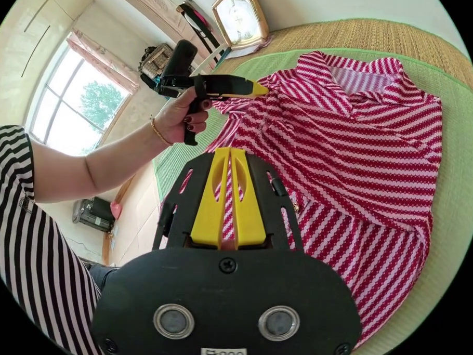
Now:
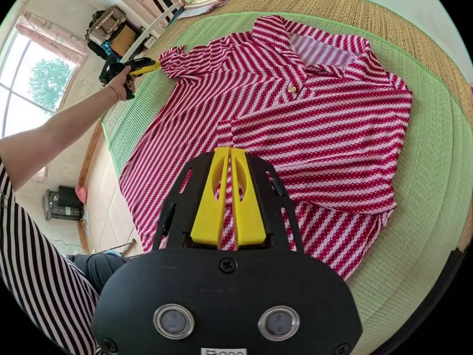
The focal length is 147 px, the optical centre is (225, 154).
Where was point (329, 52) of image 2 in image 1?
[369, 80]
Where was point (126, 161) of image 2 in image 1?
[171, 185]
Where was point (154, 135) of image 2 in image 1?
hidden
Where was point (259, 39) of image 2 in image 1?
[303, 75]
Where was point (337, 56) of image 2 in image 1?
[377, 83]
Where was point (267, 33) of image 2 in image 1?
[310, 68]
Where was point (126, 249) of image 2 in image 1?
hidden
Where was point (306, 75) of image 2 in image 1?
[351, 105]
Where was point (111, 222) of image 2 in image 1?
[140, 244]
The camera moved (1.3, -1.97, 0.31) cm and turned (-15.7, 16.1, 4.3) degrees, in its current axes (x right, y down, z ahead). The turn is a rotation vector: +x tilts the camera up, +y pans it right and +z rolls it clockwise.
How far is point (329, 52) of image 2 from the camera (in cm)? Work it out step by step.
Match in image 1: (369, 80)
Lens distortion: too large to triangulate
Depth ≈ 18.5 cm
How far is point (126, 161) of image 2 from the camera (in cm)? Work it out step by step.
Match in image 1: (171, 185)
Lens distortion: too large to triangulate
Depth ≈ 35.5 cm
